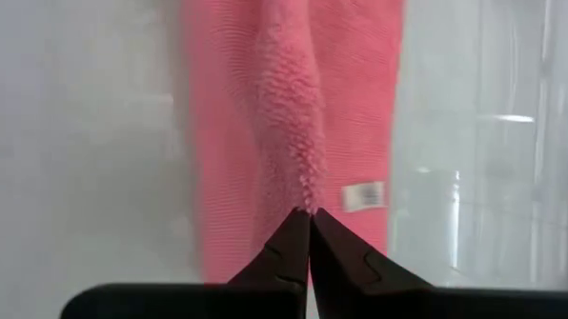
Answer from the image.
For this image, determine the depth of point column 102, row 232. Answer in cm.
Looking through the camera, point column 102, row 232 is about 16.9 centimetres away.
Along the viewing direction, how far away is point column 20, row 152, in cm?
The camera sees point column 20, row 152 at a depth of 15.3 centimetres.
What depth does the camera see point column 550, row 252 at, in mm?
The camera sees point column 550, row 252 at a depth of 355 millimetres.
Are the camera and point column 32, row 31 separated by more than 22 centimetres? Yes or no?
no
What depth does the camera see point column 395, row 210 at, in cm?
The depth of point column 395, row 210 is 25.7 centimetres.
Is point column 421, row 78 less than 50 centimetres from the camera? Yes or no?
yes
